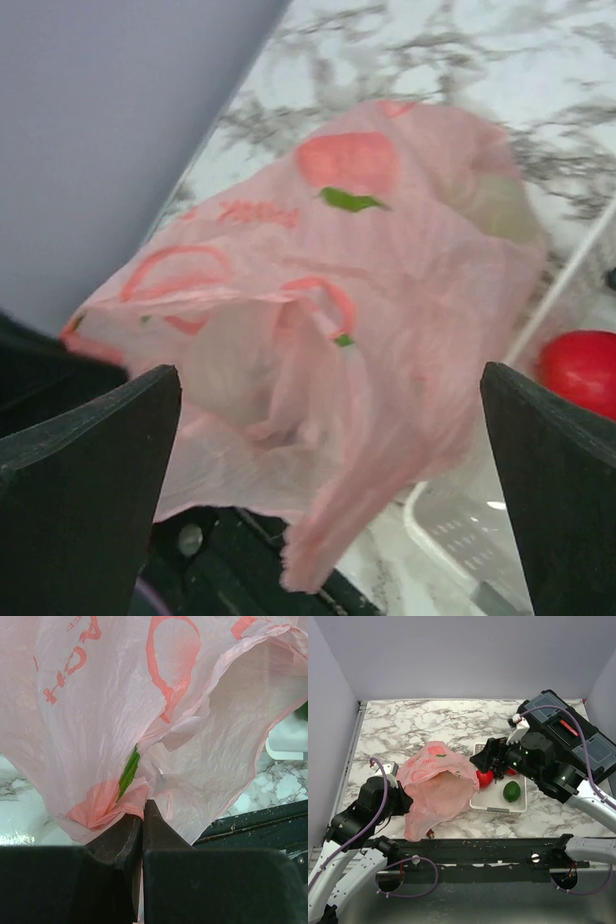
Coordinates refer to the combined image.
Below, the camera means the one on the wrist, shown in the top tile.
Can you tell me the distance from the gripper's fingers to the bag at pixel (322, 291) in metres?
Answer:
0.152 m
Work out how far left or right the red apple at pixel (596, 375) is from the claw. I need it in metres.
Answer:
Right 0.160 m
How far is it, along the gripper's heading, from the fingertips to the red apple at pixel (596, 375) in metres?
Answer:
0.089 m
